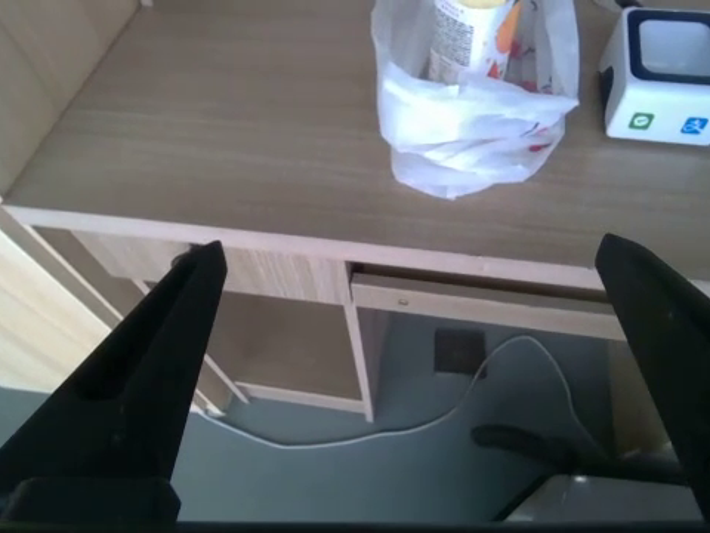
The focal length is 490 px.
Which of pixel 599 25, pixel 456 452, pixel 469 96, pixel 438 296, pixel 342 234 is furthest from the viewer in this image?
pixel 456 452

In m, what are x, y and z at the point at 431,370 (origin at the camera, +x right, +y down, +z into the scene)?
(0.167, 0.230, 1.051)

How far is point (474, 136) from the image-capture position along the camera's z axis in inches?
14.95

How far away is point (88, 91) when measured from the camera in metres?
0.533

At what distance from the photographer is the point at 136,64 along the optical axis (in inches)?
21.84

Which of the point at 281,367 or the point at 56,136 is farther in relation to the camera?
the point at 281,367

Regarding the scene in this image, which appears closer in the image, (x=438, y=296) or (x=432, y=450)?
(x=438, y=296)

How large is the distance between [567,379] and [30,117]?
1016 mm

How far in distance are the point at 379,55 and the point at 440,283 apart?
0.222m

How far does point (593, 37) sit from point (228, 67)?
1.344 ft

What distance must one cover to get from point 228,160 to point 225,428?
72.7 cm

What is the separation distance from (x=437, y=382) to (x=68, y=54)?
85.2 centimetres

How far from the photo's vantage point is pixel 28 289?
0.570 m

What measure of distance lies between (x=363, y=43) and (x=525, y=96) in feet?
0.826

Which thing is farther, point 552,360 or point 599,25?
point 552,360

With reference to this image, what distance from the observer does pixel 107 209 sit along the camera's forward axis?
17.24 inches

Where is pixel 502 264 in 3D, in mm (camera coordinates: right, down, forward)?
(119, -1, 391)

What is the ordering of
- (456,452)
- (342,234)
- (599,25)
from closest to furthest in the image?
1. (342,234)
2. (599,25)
3. (456,452)

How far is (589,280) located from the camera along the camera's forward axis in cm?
38.7

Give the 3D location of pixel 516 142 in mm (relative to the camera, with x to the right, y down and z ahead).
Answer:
(131, -99, 392)

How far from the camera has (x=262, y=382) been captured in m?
0.950

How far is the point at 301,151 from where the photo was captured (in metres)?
0.463

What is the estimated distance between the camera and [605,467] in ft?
3.014
